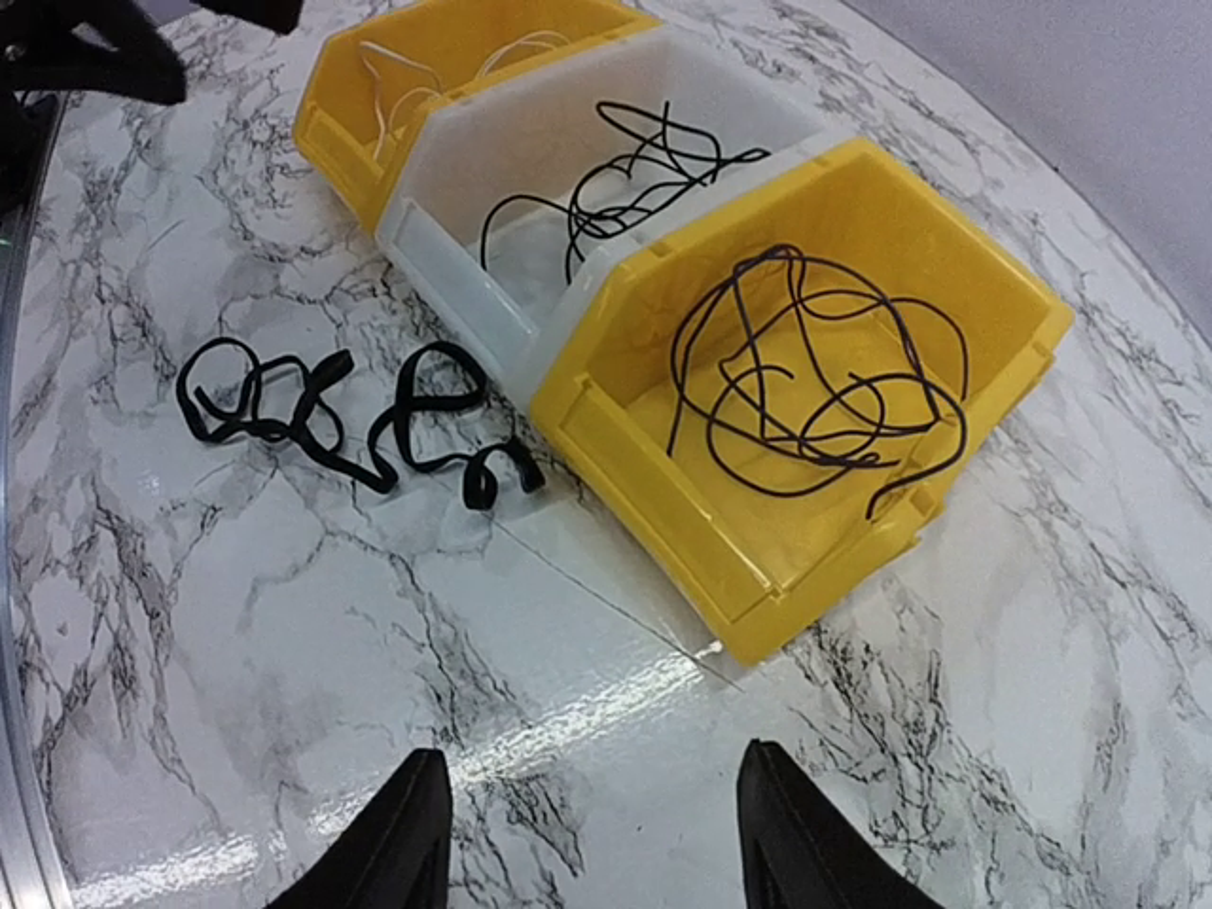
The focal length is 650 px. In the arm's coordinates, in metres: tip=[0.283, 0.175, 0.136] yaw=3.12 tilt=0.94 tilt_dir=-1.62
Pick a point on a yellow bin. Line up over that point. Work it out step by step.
Yellow bin: pixel (750, 597)
Where the gripper would land: (584, 776)
Gap right in the image ≈ 0.051 m
Gap up in the image ≈ 0.052 m
Image right, in the arm's axes = (cos(yaw), sin(yaw)) = (cos(3.12), sin(3.12)) = (-1.000, 0.022)
Image up, in the arm's axes = (-sin(yaw), cos(yaw)) = (-0.022, -1.000)
Move = gap right * image right + gap up * image up = 0.051 * (-1.000, 0.022) + 0.052 * (-0.022, -1.000) = (-0.052, -0.051) m
Goal = tip + move = (0.283, 0.175) + (-0.052, -0.051) = (0.231, 0.124) m
Length of the move = sqrt((-0.052)^2 + (-0.051)^2) = 0.073 m
Already lined up (within 0.02 m)? 0.073 >= 0.02, so no
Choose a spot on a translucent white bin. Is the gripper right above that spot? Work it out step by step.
Translucent white bin: pixel (527, 133)
Where the gripper would land: (584, 776)
Gap right in the image ≈ -0.025 m
Gap up in the image ≈ 0.263 m
Image right, in the arm's axes = (cos(yaw), sin(yaw)) = (cos(3.12), sin(3.12)) = (-1.000, 0.022)
Image up, in the arm's axes = (-sin(yaw), cos(yaw)) = (-0.022, -1.000)
Move = gap right * image right + gap up * image up = -0.025 * (-1.000, 0.022) + 0.263 * (-0.022, -1.000) = (0.019, -0.264) m
Goal = tip + move = (0.283, 0.175) + (0.019, -0.264) = (0.302, -0.089) m
Length of the move = sqrt(0.019^2 + (-0.264)^2) = 0.265 m
Lined up (within 0.02 m)? 0.265 >= 0.02, so no
